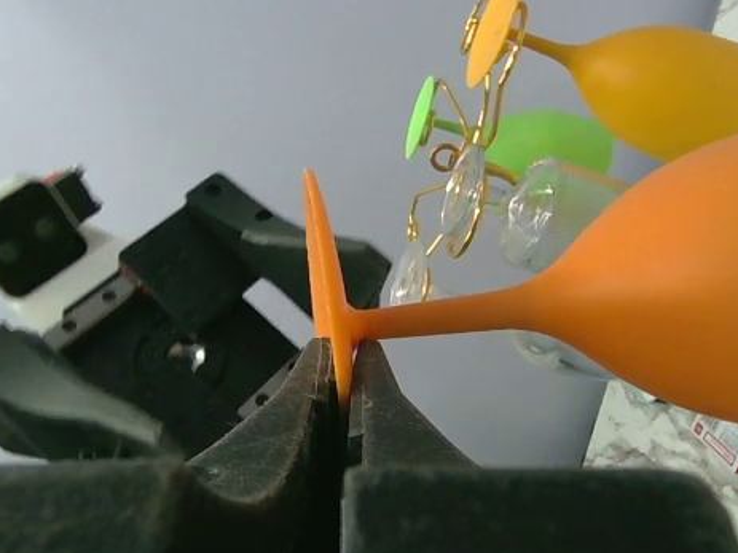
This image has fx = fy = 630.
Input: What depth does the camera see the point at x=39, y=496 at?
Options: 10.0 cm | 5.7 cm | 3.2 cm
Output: 3.2 cm
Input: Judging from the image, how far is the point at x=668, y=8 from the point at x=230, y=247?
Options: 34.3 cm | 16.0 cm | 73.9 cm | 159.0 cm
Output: 73.9 cm
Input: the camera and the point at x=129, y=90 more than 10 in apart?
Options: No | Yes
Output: Yes
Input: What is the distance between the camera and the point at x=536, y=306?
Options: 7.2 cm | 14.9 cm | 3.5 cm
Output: 14.9 cm
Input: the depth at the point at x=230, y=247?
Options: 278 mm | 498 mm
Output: 278 mm
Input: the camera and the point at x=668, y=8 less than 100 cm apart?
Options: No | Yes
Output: Yes
